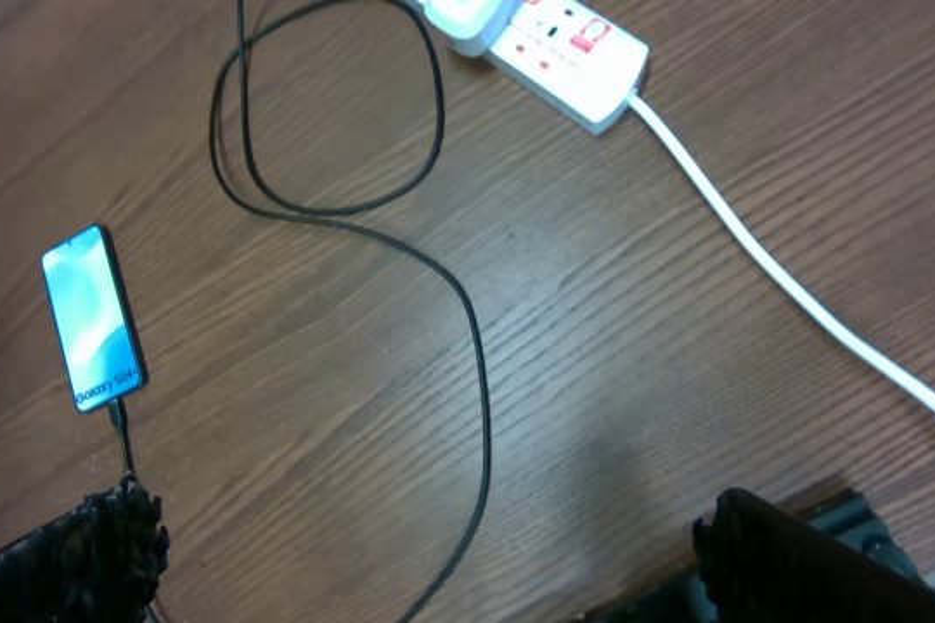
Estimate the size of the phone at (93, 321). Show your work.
Real size ≈ 15.6 cm
Endpoints: (72, 237), (113, 399)
Size in the image = √((113 - 72)² + (399 - 237)²) = 167 px
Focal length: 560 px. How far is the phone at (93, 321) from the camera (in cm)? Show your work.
Distance = focal length · real size / size in the image = 560 · 15.6 / 167 = 52.3 cm
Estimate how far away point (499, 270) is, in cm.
41.2
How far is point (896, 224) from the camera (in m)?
0.346
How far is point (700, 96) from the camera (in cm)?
38.6
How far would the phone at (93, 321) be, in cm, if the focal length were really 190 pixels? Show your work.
Distance = focal length · real size / size in the image = 190 · 15.6 / 167 = 17.7 cm
